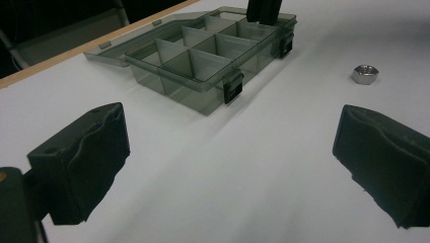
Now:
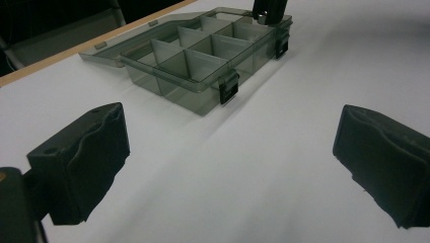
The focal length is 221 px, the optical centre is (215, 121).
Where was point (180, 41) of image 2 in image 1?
[184, 40]
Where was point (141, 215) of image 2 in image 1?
[146, 214]
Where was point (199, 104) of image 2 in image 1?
[203, 104]
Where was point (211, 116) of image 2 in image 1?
[215, 116]
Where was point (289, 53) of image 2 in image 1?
[293, 52]
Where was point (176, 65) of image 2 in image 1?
[181, 64]
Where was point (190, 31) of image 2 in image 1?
[194, 31]
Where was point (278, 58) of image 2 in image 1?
[282, 57]
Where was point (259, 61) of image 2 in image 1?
[263, 60]
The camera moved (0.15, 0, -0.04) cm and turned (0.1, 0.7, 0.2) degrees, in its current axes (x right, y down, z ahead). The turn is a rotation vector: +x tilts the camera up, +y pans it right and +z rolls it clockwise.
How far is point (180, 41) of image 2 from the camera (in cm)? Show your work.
In image 1: (184, 40)
Lens distortion: small
Corrected for the turn = (184, 40) rotated by (-0.1, -0.7, -0.2) degrees = (181, 40)
Disparity in x = 181 - 180 = 1 px, too small to triangulate
Depth ≈ 31.2 cm
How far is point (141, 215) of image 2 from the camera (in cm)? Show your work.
In image 1: (146, 214)
Lens distortion: small
Corrected for the turn = (146, 214) rotated by (-0.1, -0.7, -0.2) degrees = (143, 215)
Disparity in x = 143 - 141 = 2 px, too small to triangulate
Depth ≈ 15.0 cm
